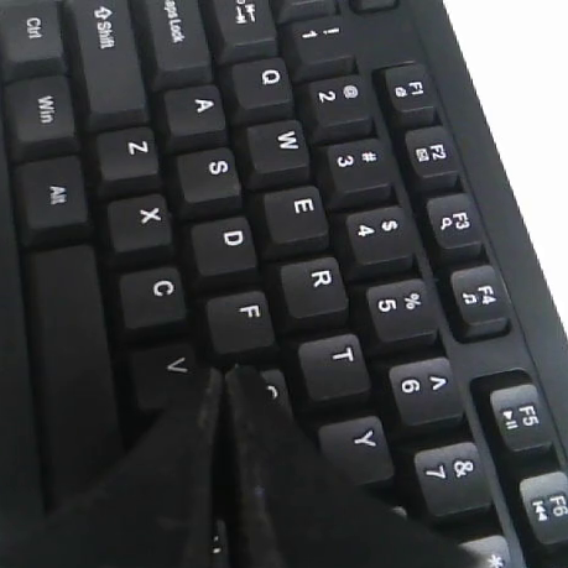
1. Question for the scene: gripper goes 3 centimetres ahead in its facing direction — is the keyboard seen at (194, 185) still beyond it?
Yes
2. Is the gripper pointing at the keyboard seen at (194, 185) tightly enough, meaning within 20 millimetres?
No
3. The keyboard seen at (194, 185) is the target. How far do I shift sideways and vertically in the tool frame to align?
Left by 0.6 centimetres and up by 4.1 centimetres
